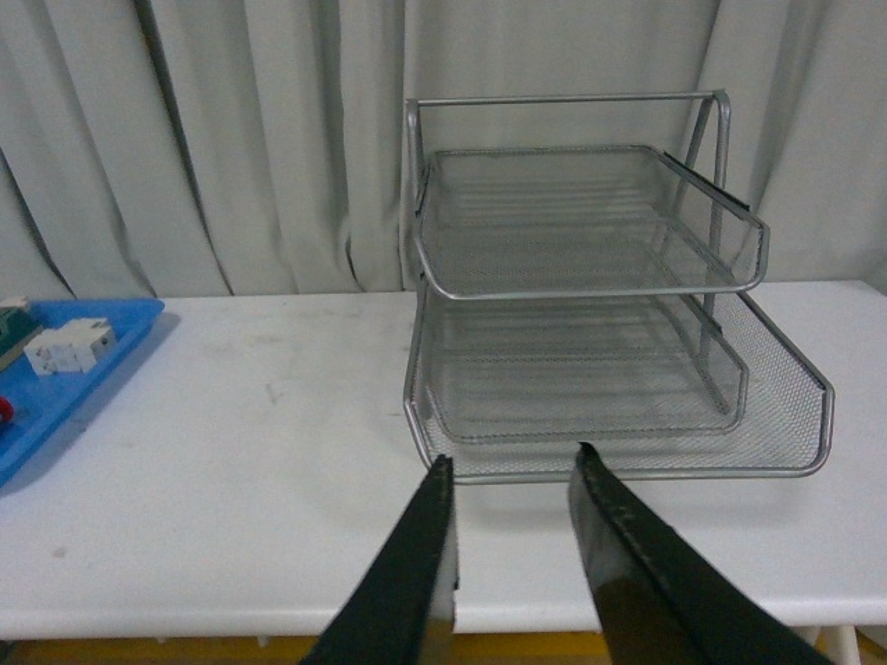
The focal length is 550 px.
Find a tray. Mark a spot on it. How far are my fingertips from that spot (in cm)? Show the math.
Where the fingertips would meet: at (487, 463), depth ≈ 10.0 cm
Tray: at (679, 394), depth ≈ 54.7 cm
Forward = object depth - fingertip depth = 54.7 - 10.0 = 44.7 cm
Right of the fingertips ≈ 22.6 cm
Down from the fingertips ≈ 3.2 cm
Straight-line distance = √(forward² + right² + down²) = √(44.7² + 22.6² + 3.2²) = 50.2 cm
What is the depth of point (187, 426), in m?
0.53
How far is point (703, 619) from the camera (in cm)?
6.1
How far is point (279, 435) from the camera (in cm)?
51.6
